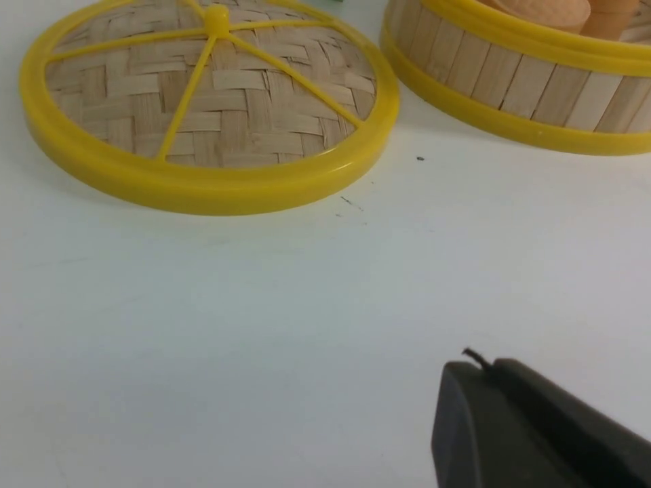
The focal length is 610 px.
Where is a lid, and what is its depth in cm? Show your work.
Location: (205, 99)
Opposite edges: (26, 107), (396, 107)
Apparent span = 396 - 26 = 370 px
Real span: about 20.7 cm
Depth = focal length * real span / apparent span = 610 * 20.7 / 370 = 34.1 cm
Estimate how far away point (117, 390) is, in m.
0.23
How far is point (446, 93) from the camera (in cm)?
38.9
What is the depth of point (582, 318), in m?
0.28
